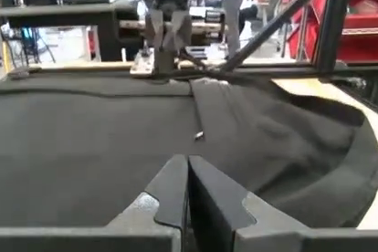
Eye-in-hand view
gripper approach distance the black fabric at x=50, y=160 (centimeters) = 7
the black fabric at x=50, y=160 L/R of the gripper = left
